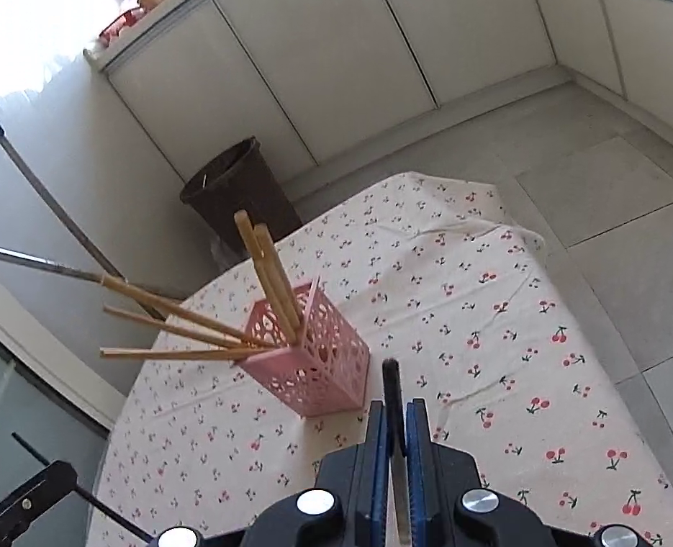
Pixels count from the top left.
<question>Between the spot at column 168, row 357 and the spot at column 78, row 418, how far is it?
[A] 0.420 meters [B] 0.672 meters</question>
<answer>A</answer>
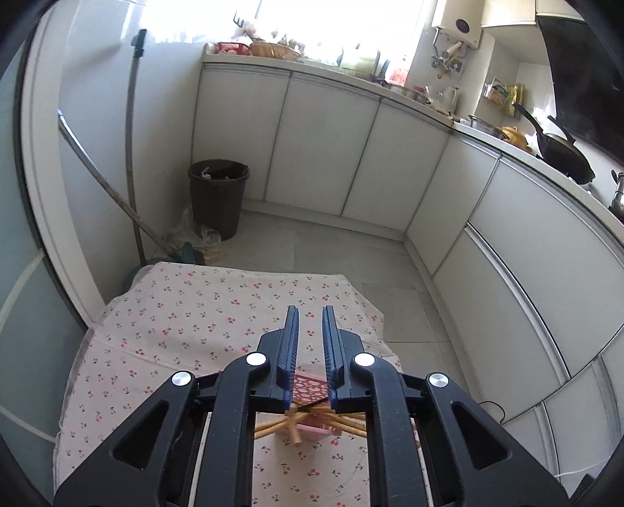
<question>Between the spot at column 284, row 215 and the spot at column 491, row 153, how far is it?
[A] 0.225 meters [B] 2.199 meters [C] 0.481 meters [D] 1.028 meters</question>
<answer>D</answer>
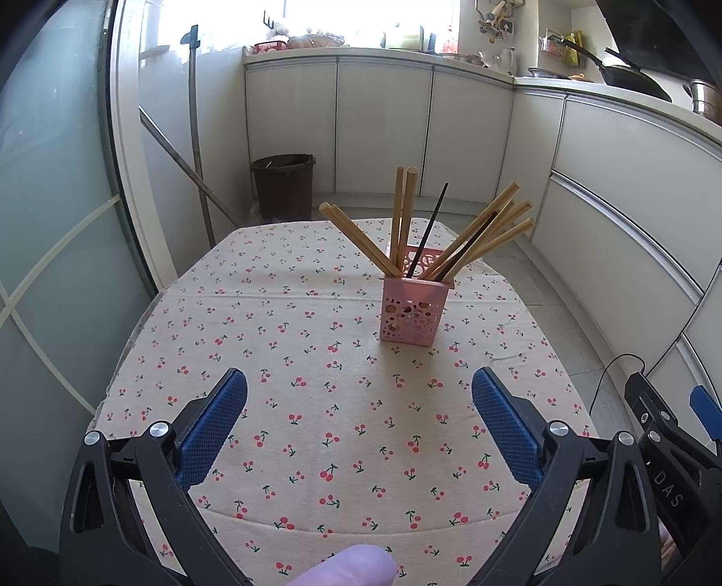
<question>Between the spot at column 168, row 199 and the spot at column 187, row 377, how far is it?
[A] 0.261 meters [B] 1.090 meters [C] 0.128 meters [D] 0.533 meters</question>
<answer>D</answer>
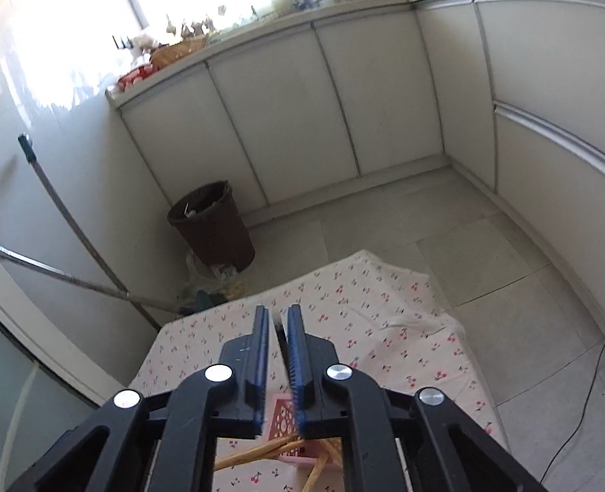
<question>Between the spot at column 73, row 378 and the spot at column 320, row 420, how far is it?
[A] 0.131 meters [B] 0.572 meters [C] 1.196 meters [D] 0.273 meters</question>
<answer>B</answer>
